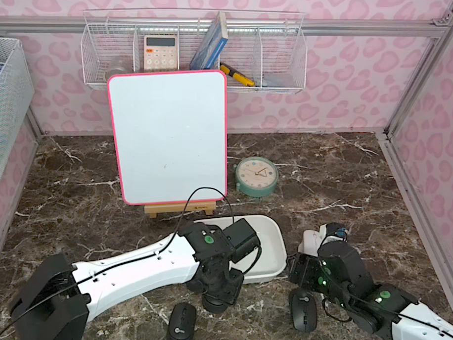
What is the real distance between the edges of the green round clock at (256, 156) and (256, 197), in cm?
12.5
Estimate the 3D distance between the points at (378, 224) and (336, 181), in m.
0.168
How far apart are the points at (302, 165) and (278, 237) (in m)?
0.319
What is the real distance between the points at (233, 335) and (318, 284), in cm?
23.3
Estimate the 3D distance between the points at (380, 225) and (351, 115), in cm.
39.4
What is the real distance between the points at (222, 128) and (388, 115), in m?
0.662
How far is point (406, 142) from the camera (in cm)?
121.0
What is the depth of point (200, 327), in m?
0.839
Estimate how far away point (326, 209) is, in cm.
104.0
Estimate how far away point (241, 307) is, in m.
0.873
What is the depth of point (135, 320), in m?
0.855
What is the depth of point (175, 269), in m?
0.529
